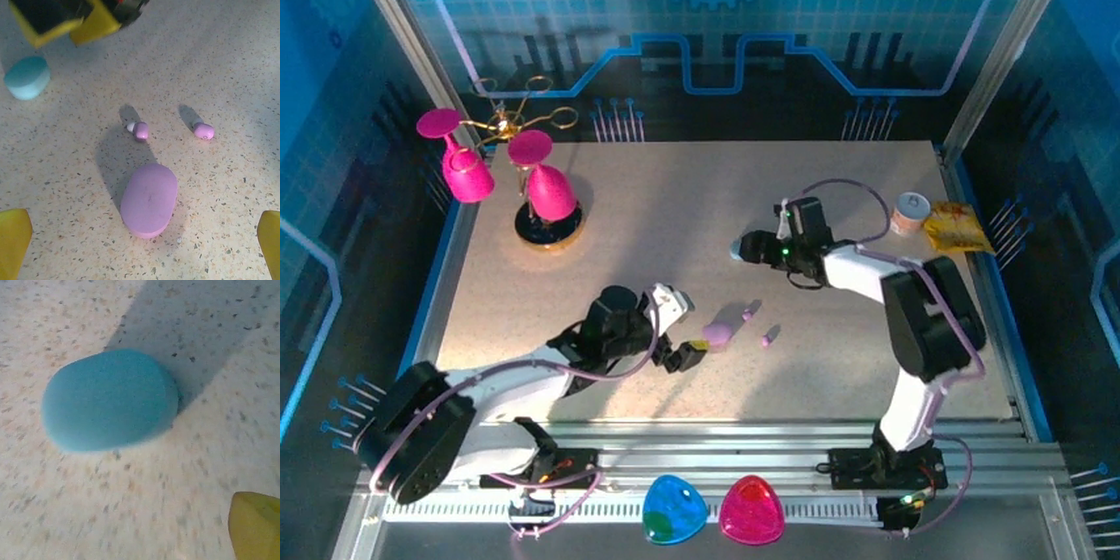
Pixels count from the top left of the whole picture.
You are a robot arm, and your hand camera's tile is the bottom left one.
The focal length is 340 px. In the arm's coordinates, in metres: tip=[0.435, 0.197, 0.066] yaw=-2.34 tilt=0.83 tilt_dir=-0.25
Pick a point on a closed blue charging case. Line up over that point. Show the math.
Closed blue charging case: pixel (110, 399)
Going straight down, the gripper lands at: (172, 494)
Offset right in the picture ≈ -0.015 m
Offset up in the picture ≈ 0.038 m
Picture right, in the arm's axes = (cos(yaw), sin(yaw)) = (cos(-2.34), sin(-2.34)) = (-0.696, -0.718)
Picture up, in the arm's axes = (-sin(yaw), cos(yaw)) = (0.718, -0.696)
Move = offset right × picture right + offset up × picture up = -0.015 × (-0.696, -0.718) + 0.038 × (0.718, -0.696) = (0.038, -0.016) m
New position = tip + move = (0.435, 0.197) + (0.038, -0.016) = (0.473, 0.181) m
Length of the move = √(0.038² + (-0.016)²) = 0.041 m
Already lined up (within 0.02 m)? 0.041 ≥ 0.02, so no
